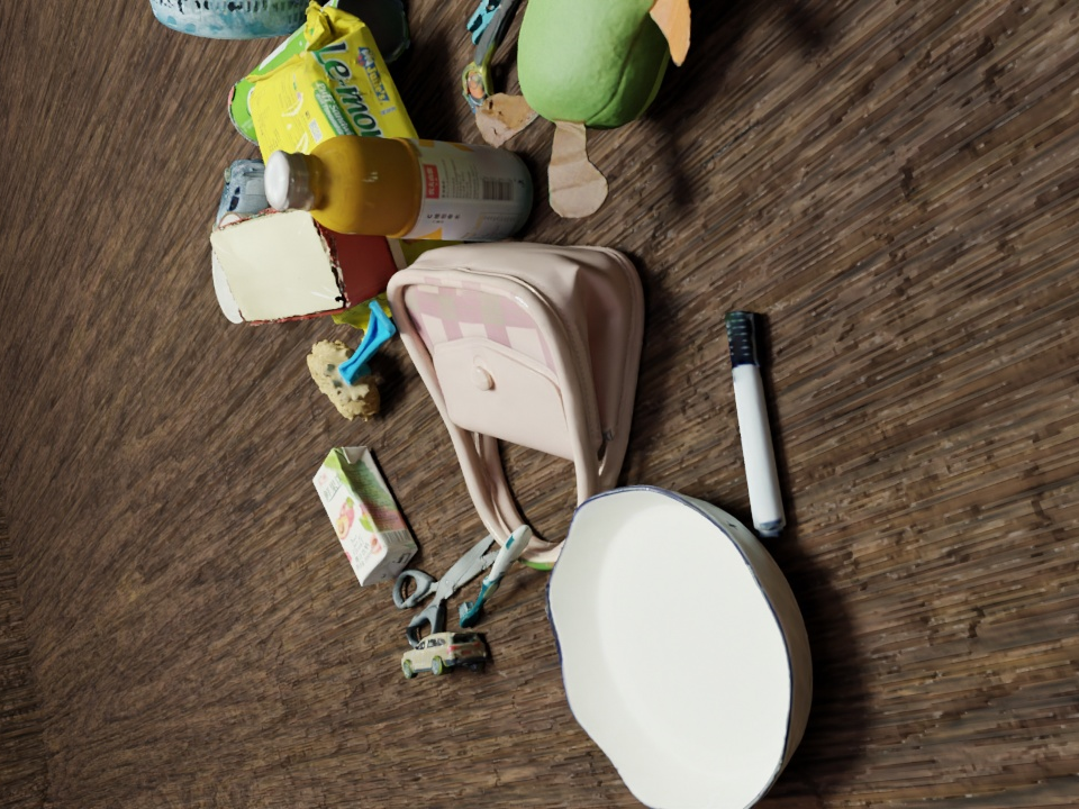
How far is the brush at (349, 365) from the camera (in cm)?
85.5
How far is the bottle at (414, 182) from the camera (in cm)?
70.5
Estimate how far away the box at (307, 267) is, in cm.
79.2
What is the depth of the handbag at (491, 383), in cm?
72.7
